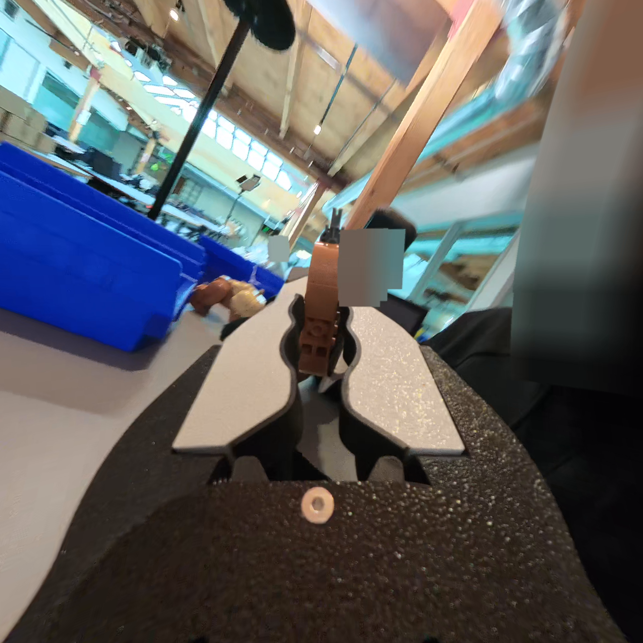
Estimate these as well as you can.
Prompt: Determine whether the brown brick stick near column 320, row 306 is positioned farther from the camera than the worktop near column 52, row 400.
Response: no

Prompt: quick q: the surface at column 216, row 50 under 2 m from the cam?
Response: no

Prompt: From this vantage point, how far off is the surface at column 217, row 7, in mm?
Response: about 3552 mm

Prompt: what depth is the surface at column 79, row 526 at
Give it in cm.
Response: about 4.9 cm

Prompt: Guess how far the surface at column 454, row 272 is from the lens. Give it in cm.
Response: about 454.8 cm

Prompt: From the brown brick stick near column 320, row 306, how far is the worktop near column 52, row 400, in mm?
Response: about 185 mm

